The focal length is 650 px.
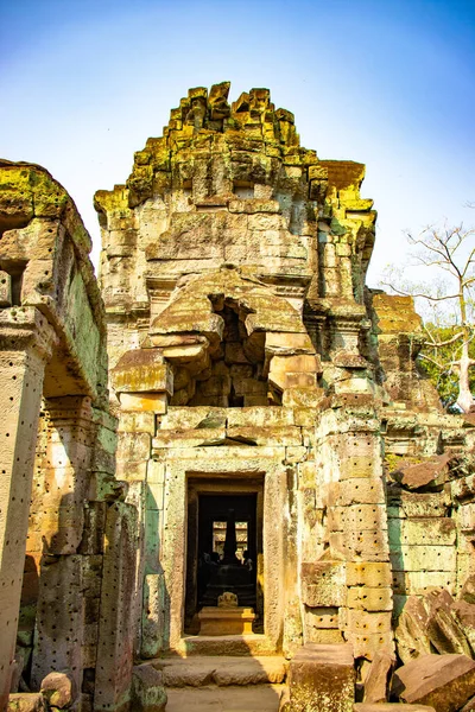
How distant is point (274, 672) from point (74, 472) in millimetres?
3535

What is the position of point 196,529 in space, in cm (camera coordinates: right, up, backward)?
(-65, -276, -1034)

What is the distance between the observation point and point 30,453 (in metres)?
4.45

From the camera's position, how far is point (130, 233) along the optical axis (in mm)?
13562

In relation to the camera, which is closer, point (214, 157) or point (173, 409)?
point (173, 409)

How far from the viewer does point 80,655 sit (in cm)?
552

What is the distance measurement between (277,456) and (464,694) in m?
3.96

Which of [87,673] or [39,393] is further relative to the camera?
[87,673]

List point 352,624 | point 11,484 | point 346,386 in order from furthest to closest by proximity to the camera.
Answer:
point 346,386 > point 352,624 > point 11,484

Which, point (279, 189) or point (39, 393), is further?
point (279, 189)

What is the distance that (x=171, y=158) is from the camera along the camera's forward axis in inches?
517

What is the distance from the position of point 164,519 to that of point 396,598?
3111 mm

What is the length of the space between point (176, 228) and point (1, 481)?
25.0 feet

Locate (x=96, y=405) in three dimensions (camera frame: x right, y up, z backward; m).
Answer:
(-1.44, -0.50, -6.65)

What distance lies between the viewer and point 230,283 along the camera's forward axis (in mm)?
10430

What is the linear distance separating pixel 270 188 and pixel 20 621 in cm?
926

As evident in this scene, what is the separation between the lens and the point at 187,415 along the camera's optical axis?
9297 mm

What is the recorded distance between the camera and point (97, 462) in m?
6.61

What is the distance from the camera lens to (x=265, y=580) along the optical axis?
8.44 meters

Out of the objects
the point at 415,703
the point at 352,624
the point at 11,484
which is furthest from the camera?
the point at 352,624

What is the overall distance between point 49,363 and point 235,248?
6.17 metres

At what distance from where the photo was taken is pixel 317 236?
44.5ft

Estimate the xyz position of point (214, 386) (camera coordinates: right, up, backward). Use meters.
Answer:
(-0.40, -0.52, -11.25)
